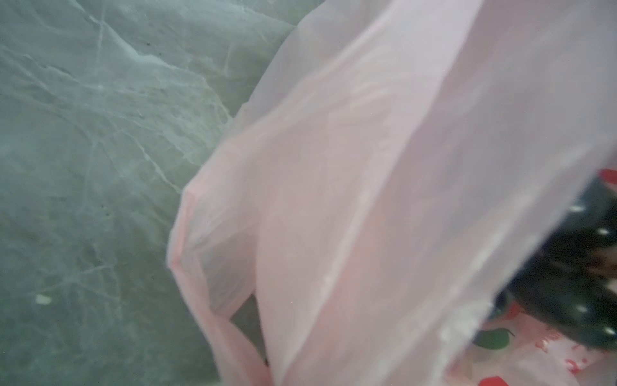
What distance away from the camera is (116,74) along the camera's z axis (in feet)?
0.393

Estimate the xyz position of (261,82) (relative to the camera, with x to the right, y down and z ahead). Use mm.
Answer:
(-24, -70, 143)

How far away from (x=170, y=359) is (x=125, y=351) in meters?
0.020

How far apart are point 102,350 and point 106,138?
0.096 meters

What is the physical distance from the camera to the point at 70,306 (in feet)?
0.319

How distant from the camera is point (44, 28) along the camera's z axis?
0.373 feet

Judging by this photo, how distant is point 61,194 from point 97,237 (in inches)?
1.01

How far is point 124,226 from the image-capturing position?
0.108m

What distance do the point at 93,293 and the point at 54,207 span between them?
0.043 m

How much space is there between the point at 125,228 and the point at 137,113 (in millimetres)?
59

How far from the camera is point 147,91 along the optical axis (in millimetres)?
123

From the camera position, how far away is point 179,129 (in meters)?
0.124

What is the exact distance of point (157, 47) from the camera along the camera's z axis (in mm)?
129

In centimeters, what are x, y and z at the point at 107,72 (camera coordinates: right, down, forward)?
(-10.4, -6.3, 11.9)

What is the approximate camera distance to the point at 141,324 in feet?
0.339

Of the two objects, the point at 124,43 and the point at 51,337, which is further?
the point at 124,43

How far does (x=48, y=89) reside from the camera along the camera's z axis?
109 millimetres

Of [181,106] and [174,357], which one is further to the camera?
[181,106]

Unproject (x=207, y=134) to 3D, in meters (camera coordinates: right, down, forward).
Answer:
(-0.053, -0.033, 0.127)

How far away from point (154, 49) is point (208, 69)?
31mm
